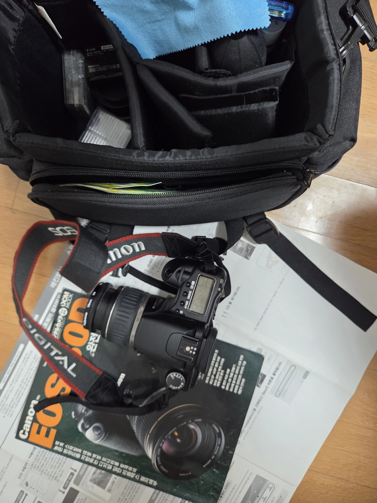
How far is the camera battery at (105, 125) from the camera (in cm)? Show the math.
Edge pixels: (87, 124), (127, 145)
Physical size ≈ 5.0 cm
Size in pixels = √((127 - 87)² + (145 - 124)²) = 45 px
Focal length ≈ 330 px
Distance from the camera = focal length × physical size / size in pixels = 330 × 5.0 / 45 = 36.7 cm
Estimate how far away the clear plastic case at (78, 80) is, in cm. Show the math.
Edge pixels: (71, 49), (85, 119)
Physical size ≈ 7.9 cm
Size in pixels = √((85 - 71)² + (119 - 49)²) = 71 px
Distance from the camera = focal length × physical size / size in pixels = 330 × 7.9 / 71 = 36.7 cm
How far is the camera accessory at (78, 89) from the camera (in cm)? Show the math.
Edge pixels: (68, 50), (83, 119)
Physical size ≈ 7.9 cm
Size in pixels = √((83 - 68)² + (119 - 50)²) = 71 px
Distance from the camera = focal length × physical size / size in pixels = 330 × 7.9 / 71 = 36.7 cm
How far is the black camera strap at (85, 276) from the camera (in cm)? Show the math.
Edge pixels: (83, 227), (84, 403)
Physical size ≈ 21.6 cm
Size in pixels = √((84 - 83)² + (403 - 227)²) = 176 px
Distance from the camera = focal length × physical size / size in pixels = 330 × 21.6 / 176 = 40.5 cm
